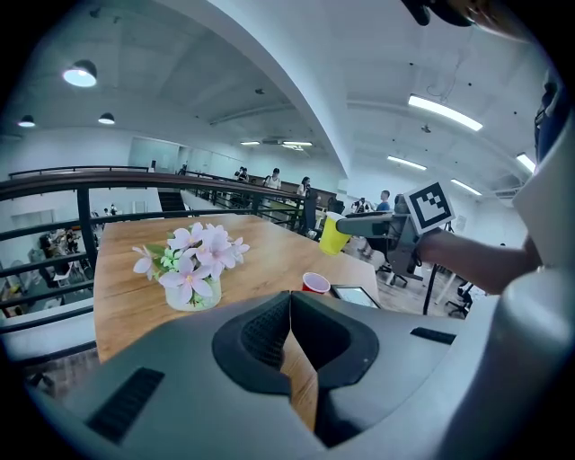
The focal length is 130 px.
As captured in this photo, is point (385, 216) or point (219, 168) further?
point (219, 168)

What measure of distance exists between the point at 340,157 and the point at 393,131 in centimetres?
176.0

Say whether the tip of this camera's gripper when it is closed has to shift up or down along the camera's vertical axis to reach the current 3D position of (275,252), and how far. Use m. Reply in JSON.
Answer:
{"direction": "down", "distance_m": 0.062}

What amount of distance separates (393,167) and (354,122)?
8.130 ft

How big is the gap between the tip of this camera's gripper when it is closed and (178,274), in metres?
0.17

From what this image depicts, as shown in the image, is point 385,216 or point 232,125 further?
point 232,125

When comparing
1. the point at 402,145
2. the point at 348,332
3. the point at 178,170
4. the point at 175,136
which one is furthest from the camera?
the point at 178,170

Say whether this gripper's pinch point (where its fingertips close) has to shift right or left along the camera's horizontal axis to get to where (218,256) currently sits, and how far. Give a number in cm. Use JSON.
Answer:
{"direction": "left", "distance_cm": 12.5}

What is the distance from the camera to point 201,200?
393.4 centimetres

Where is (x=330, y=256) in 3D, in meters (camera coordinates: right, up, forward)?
(0.231, -0.161, 0.721)

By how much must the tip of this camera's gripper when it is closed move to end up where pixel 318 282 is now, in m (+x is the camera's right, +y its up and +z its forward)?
(0.075, -0.099, 0.244)

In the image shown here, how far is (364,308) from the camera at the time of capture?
0.07 meters

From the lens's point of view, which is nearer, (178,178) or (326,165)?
(178,178)

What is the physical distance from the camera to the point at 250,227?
833mm

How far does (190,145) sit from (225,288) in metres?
6.32

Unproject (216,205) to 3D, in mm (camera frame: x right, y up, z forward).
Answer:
(-2127, 660, 3768)

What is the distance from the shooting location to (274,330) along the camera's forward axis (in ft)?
0.26

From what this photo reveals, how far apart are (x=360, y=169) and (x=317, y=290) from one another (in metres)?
5.62

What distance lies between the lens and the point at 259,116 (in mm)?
3772

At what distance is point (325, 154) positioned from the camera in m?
5.00

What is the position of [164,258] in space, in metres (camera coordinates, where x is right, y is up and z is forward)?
(-0.192, -0.048, 0.166)

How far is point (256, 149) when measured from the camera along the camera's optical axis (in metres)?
5.72

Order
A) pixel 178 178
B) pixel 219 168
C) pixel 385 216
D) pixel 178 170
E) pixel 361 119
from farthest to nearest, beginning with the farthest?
pixel 219 168
pixel 178 170
pixel 361 119
pixel 178 178
pixel 385 216

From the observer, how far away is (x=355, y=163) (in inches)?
183.53

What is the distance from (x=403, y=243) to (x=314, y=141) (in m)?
5.59

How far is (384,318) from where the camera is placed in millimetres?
53

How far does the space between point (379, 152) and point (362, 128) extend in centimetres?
141.6
